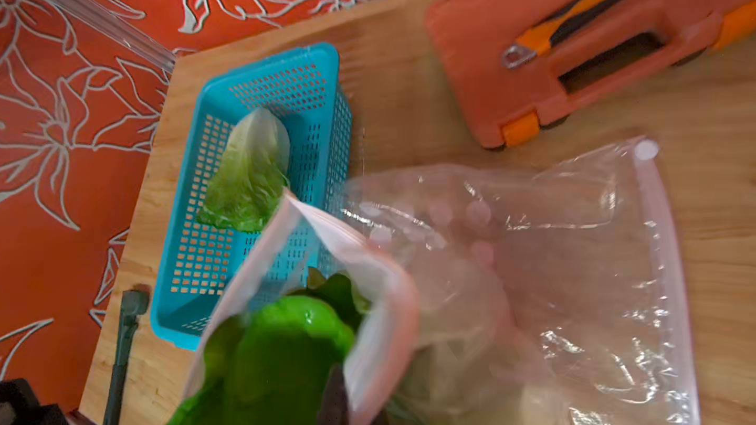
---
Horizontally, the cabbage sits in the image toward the left.
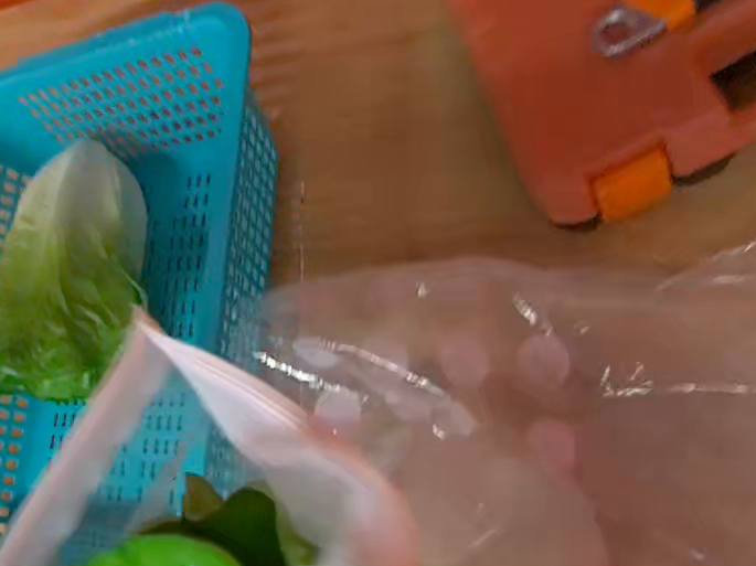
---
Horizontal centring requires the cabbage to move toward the right.
